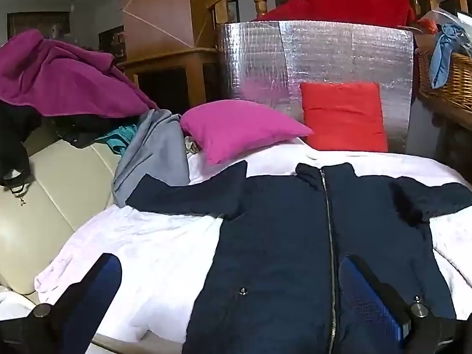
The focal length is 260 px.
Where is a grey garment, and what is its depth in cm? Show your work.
Pixel: (157, 152)
Endpoints: (118, 161), (185, 150)
Apparent size = √((185 - 118)² + (161 - 150)²) = 68 px
Actual size ≈ 23.3 cm
Distance = focal length · actual size / apparent size = 260 · 23.3 / 68 = 89.1 cm
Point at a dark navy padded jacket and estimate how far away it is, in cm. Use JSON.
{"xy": [260, 325], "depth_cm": 34.0}
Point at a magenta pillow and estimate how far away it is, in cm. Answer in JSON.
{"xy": [229, 127], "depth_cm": 79.9}
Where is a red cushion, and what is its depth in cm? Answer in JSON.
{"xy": [343, 114], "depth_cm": 104.6}
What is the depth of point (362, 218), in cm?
52.7
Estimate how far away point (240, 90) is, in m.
1.262
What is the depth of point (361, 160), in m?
0.856
